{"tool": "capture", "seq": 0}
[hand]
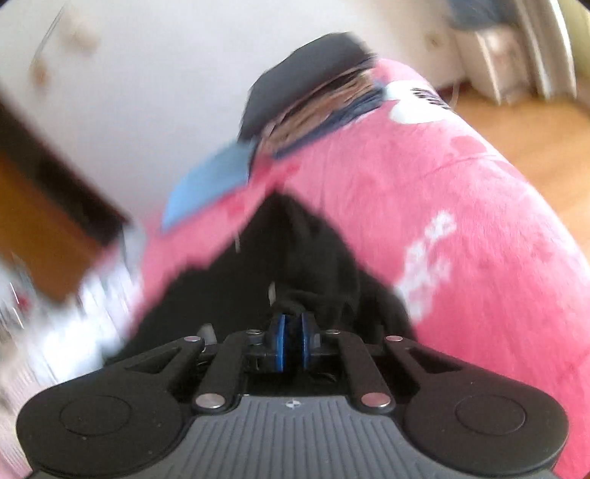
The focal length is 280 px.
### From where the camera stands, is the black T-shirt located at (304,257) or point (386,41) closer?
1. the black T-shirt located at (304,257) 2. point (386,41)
1

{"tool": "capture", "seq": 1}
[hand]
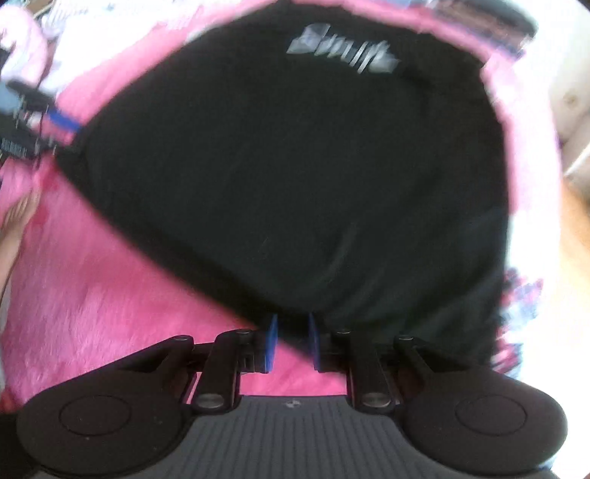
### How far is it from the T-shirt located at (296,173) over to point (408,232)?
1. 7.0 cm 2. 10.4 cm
2

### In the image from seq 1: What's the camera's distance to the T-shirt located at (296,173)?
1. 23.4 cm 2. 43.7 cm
1

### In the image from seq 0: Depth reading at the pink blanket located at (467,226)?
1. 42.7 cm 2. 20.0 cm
2

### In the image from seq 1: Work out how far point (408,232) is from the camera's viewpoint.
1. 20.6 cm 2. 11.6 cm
1

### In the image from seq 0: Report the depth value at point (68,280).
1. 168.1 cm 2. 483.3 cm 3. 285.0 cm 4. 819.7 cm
1

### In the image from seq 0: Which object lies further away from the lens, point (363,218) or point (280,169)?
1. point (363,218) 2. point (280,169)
2

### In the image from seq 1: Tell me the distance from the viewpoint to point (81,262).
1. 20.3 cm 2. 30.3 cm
1

